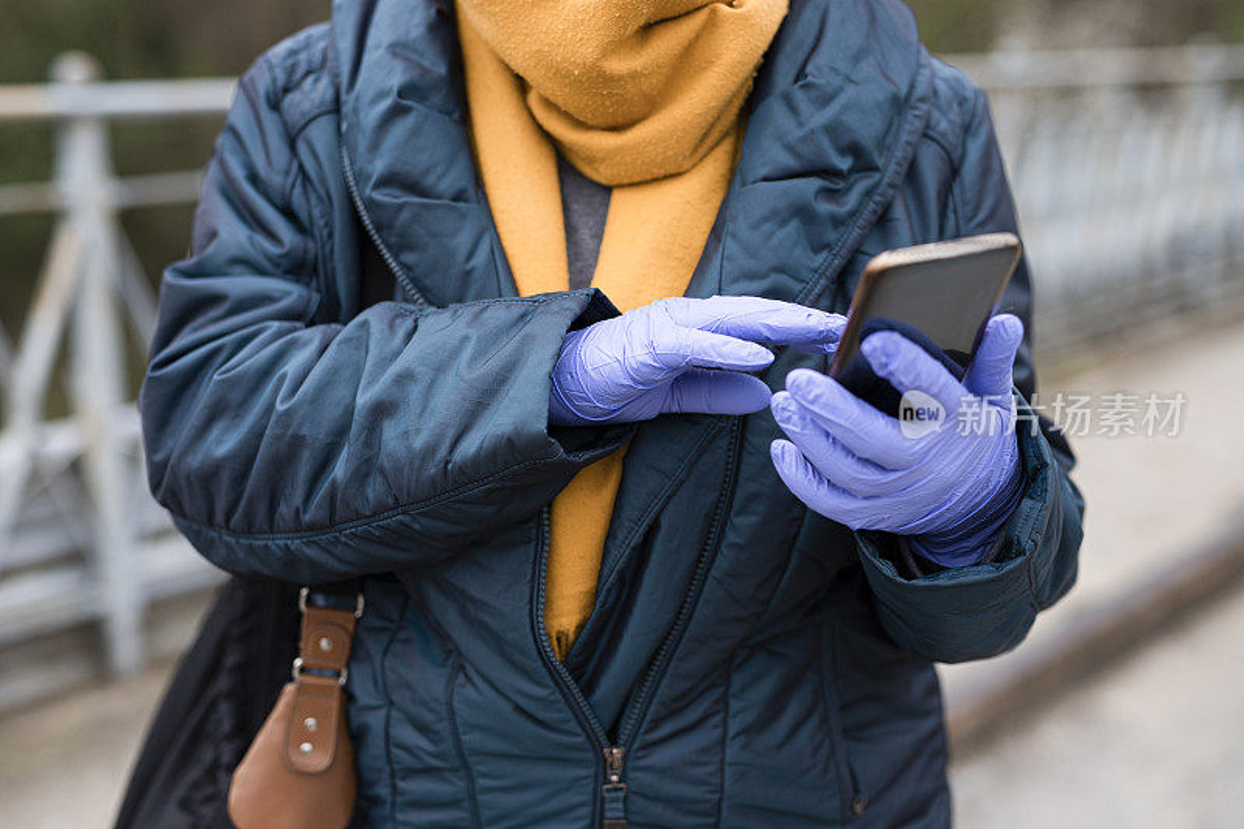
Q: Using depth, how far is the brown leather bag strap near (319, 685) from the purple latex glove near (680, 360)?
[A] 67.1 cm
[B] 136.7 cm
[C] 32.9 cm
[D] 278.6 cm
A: C
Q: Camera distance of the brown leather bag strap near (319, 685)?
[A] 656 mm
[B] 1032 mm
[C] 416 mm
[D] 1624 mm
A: B
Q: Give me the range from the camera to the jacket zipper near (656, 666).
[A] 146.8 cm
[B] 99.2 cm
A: B
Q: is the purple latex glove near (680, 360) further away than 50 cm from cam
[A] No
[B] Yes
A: B
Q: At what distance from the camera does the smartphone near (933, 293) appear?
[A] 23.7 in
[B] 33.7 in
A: B
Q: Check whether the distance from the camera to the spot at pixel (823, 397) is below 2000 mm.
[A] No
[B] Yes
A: B
